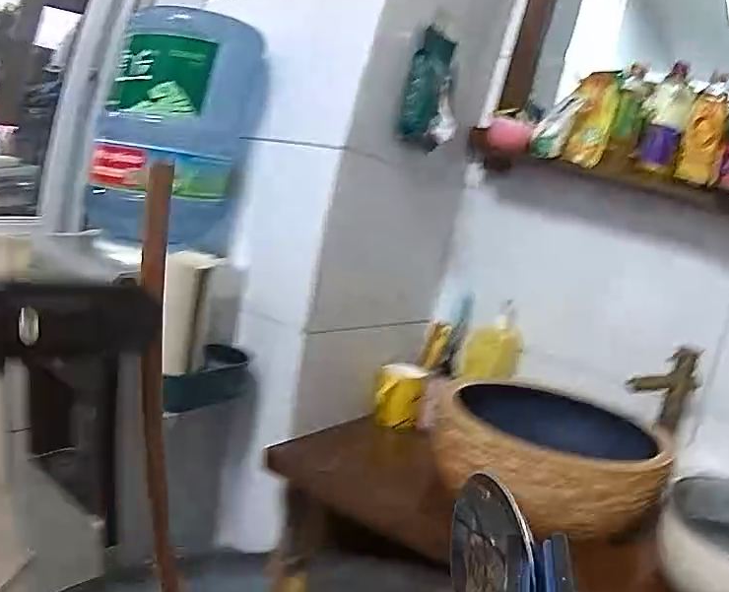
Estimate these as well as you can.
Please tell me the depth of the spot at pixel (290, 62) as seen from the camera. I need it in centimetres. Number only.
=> 103.4
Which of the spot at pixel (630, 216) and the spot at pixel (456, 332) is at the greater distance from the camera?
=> spot at pixel (456, 332)
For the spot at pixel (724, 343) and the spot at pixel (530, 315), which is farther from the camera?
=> spot at pixel (530, 315)
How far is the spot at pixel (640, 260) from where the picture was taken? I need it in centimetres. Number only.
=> 106.4
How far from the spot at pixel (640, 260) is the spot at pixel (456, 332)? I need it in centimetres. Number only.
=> 40.2
